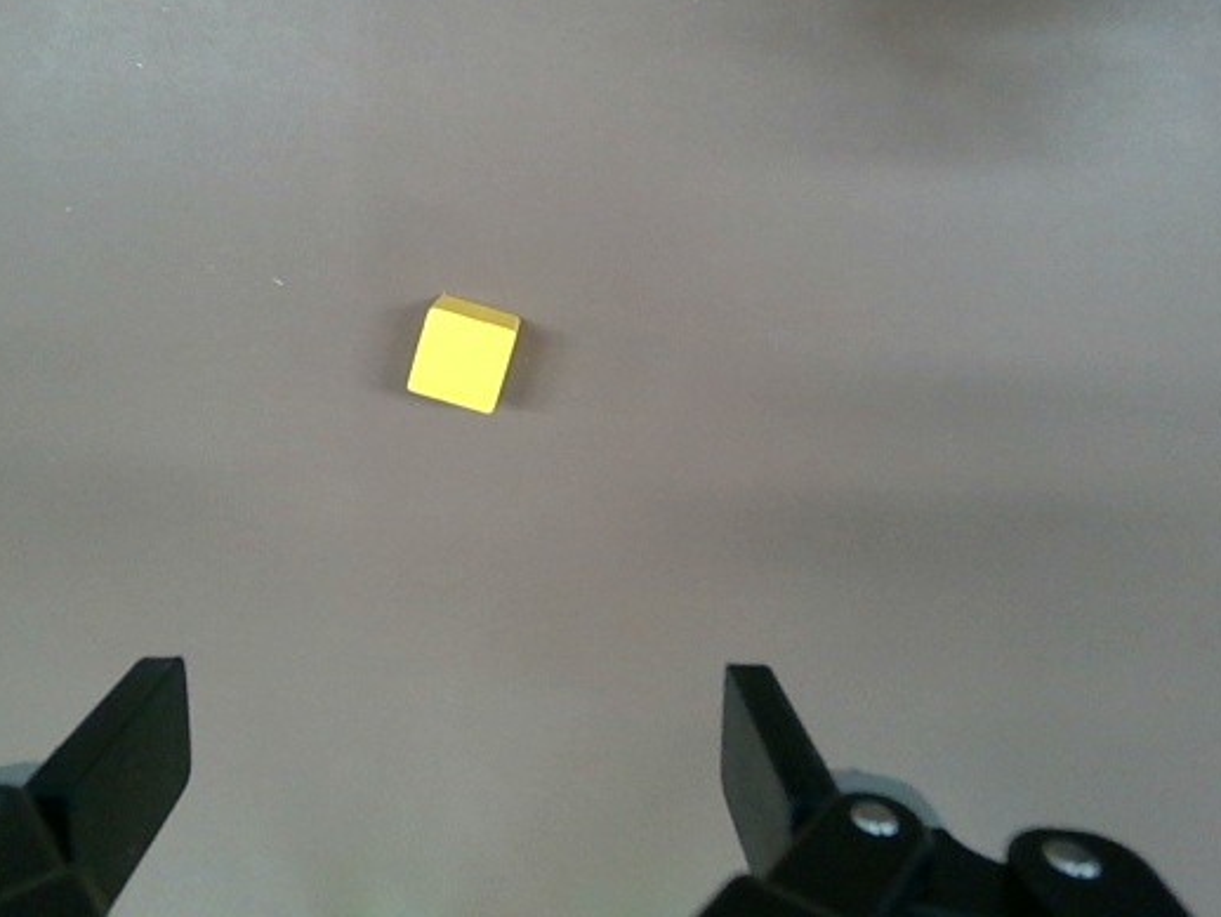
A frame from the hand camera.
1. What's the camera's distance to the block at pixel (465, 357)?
Around 49.8 cm.
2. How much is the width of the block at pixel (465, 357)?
Approximately 5.1 cm.
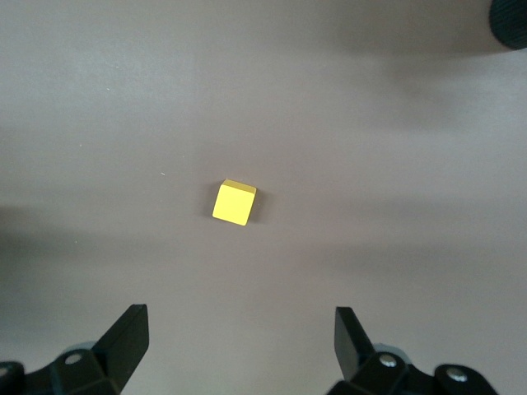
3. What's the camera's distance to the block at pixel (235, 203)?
Around 44.8 cm.
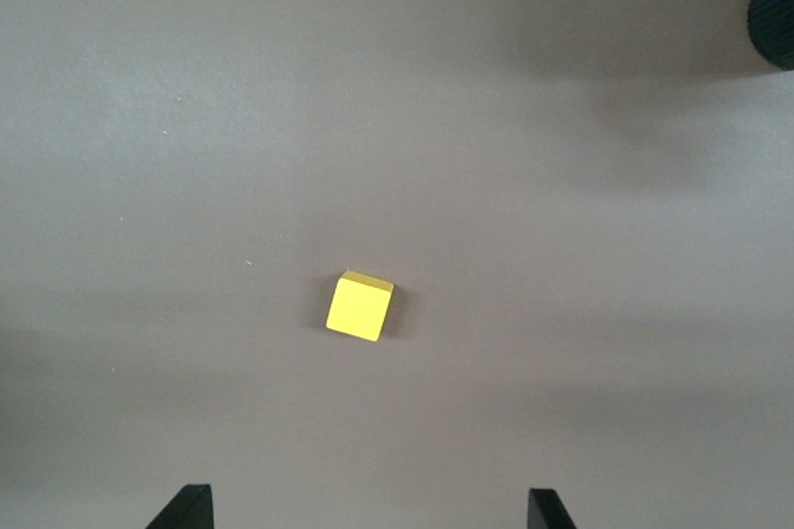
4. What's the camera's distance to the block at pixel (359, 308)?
Around 49.1 cm.
